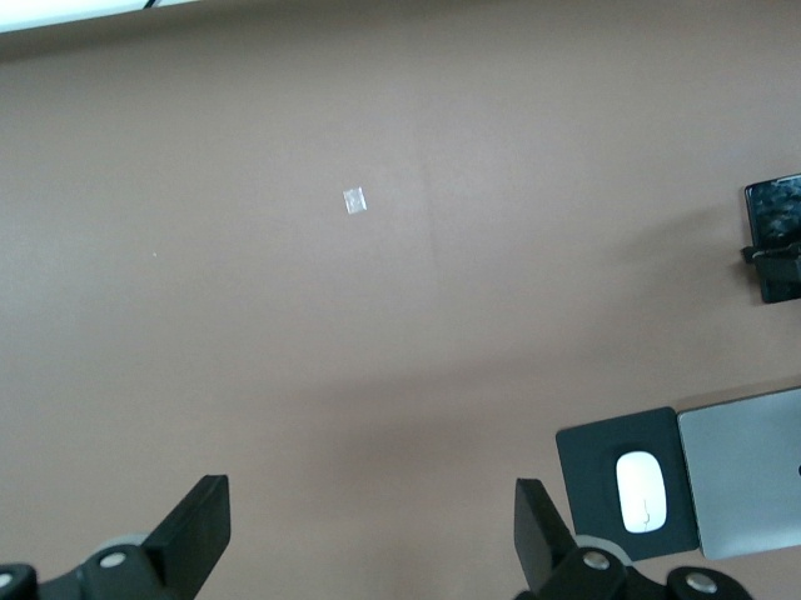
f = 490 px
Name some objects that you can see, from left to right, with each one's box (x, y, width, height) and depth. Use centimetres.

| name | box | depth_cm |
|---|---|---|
| clear tape piece | [343, 188, 24, 27] | 63.2 |
| black mouse pad | [556, 408, 142, 152] | 64.8 |
| white computer mouse | [616, 451, 51, 83] | 63.9 |
| silver laptop | [678, 389, 123, 170] | 63.7 |

